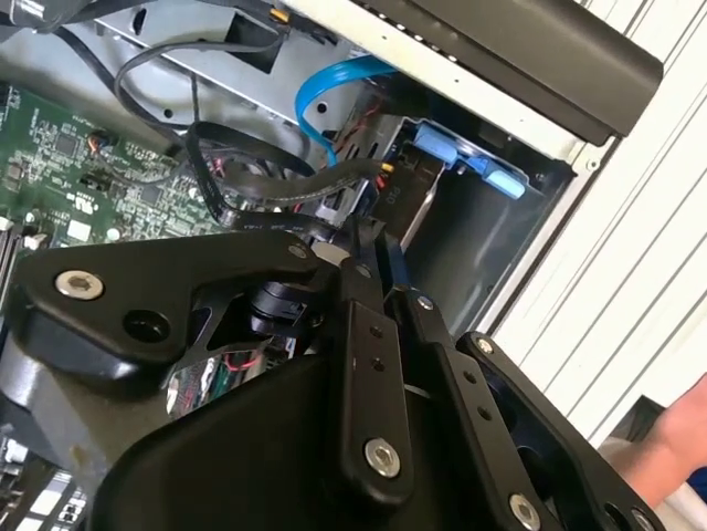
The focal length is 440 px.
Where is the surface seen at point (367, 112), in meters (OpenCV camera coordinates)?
(0.007, -0.071, 0.205)

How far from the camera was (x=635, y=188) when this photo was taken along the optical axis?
13.37 inches

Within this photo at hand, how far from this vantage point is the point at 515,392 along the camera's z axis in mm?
105

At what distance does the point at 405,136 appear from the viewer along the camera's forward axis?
173 mm

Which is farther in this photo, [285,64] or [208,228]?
[208,228]

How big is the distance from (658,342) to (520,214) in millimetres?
300

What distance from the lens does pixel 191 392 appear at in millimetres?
283

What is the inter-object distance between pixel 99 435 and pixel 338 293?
0.06m

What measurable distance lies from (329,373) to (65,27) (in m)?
0.30

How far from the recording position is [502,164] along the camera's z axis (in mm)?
177

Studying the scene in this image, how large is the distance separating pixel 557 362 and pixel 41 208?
0.43 m

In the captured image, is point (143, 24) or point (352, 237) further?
point (143, 24)

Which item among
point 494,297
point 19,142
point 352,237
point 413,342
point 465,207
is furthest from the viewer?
point 19,142

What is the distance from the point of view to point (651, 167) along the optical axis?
334mm

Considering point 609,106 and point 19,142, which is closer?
point 609,106

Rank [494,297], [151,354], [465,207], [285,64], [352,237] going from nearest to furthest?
[151,354] < [352,237] < [494,297] < [285,64] < [465,207]

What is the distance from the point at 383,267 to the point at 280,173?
0.18 metres

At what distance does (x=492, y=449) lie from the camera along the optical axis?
75 millimetres

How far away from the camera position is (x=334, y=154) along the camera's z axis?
0.21 meters

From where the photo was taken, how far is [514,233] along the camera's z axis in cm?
19.6

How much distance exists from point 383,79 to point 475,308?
0.11 meters

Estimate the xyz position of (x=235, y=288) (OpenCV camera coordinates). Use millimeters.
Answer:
(-25, 5, 96)

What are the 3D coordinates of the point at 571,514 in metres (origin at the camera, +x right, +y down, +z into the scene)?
(0.041, 0.047, 0.081)
